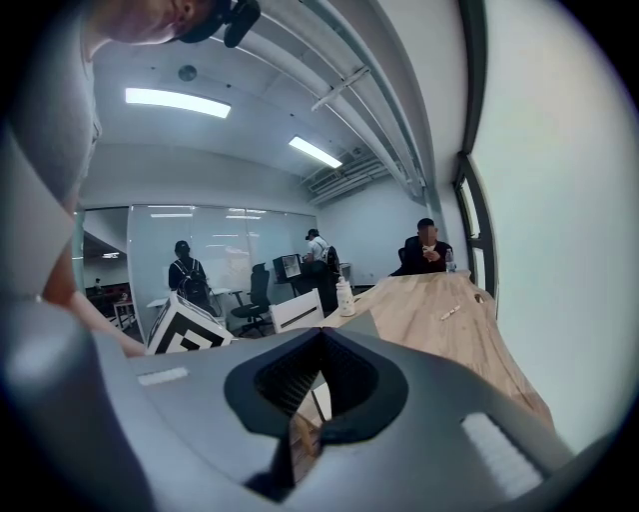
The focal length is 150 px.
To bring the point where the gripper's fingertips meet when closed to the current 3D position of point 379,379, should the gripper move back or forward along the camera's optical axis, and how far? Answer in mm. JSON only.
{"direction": "back", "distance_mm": 55}

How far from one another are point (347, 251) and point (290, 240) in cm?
161.3

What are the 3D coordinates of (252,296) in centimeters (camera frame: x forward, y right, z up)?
(238.3, -120.2, -72.9)

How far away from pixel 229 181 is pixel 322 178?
2.153 meters

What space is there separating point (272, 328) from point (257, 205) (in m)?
2.553

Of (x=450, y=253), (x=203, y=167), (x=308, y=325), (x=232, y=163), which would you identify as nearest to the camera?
(x=308, y=325)

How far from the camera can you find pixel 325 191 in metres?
3.861

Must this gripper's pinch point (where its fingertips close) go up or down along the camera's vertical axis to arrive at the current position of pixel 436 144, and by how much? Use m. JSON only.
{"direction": "up", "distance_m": 0.919}

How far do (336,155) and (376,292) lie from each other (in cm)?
312.9

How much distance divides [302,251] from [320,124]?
2.919m

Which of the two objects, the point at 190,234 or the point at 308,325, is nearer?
the point at 308,325

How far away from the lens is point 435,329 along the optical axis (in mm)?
396

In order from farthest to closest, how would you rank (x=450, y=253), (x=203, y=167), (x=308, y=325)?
1. (x=203, y=167)
2. (x=450, y=253)
3. (x=308, y=325)

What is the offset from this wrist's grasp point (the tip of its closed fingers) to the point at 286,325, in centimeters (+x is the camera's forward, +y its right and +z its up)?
(63.1, -18.4, -32.6)

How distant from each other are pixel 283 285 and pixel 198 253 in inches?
72.20

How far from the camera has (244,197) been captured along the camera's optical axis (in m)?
2.897

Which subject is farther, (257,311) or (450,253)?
(257,311)

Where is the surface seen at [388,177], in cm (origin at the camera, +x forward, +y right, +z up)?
(315.3, 157.4, 180.7)

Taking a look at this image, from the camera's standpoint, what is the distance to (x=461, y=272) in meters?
0.903

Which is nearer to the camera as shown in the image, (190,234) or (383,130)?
(383,130)

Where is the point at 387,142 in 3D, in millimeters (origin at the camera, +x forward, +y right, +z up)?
(2412, 1289, 2190)

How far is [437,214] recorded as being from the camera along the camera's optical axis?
7.298 ft

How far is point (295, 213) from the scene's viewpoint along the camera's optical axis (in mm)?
3932

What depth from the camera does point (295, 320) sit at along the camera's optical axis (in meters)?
0.795

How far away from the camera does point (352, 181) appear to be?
10.913 feet

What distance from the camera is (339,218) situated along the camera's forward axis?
13.783 feet

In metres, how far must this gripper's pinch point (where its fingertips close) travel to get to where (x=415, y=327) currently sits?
0.525
